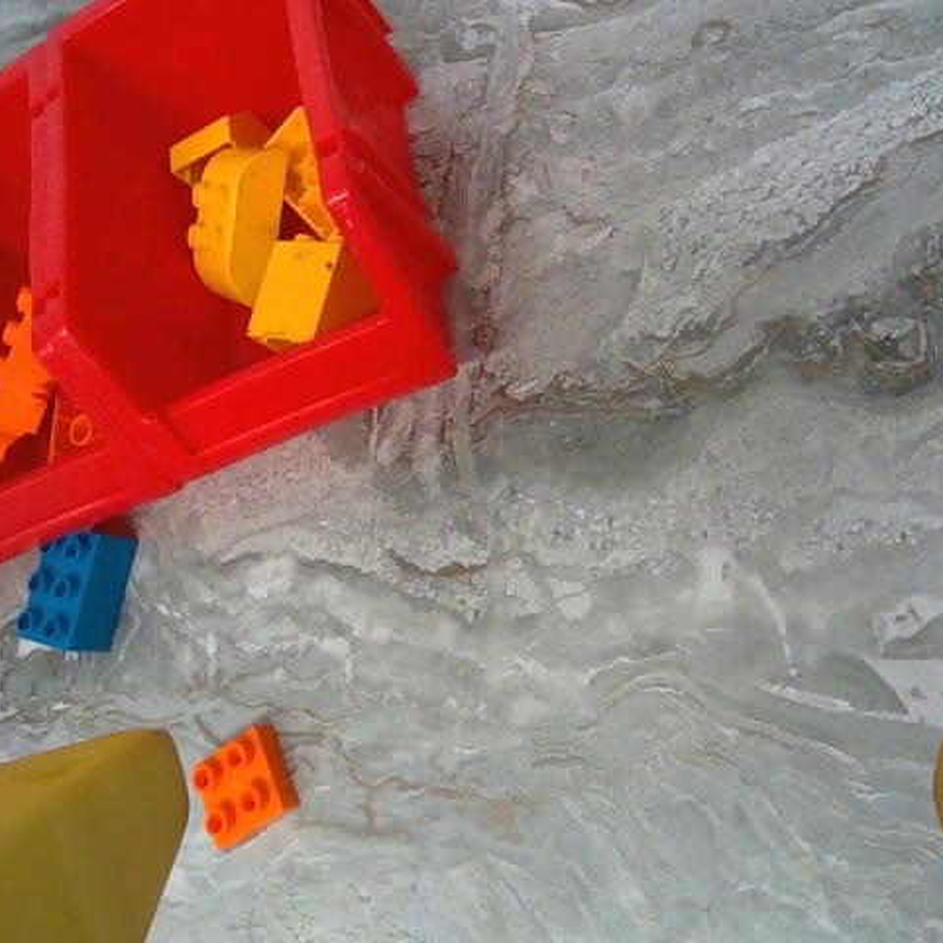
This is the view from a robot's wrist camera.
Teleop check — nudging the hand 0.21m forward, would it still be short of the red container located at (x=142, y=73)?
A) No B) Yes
B) Yes
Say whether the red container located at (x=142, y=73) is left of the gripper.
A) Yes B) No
A) Yes
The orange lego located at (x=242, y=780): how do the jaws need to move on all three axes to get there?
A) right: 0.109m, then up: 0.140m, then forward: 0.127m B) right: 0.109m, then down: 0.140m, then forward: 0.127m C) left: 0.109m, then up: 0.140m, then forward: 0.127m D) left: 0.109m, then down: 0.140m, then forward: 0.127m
D) left: 0.109m, then down: 0.140m, then forward: 0.127m
